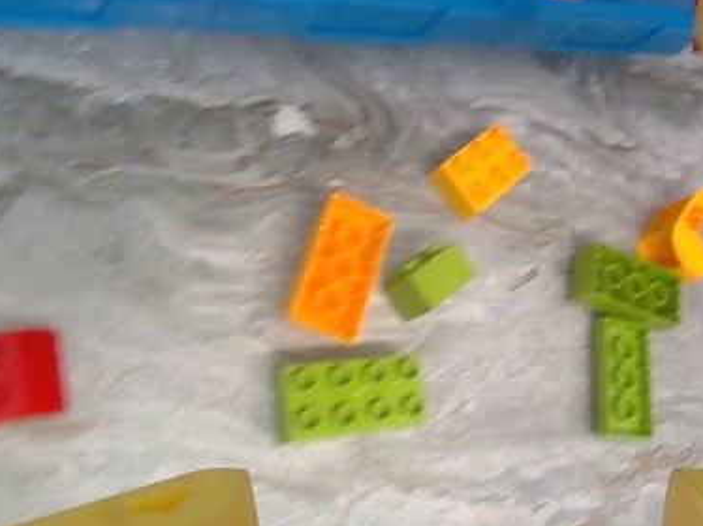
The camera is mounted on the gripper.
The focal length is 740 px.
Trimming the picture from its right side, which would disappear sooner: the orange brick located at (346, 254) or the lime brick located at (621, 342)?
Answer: the lime brick
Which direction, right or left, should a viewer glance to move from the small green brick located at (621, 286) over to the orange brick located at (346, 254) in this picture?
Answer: left
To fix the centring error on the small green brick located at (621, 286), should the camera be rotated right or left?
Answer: right
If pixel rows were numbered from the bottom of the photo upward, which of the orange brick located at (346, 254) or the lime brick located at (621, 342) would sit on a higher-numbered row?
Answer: the orange brick
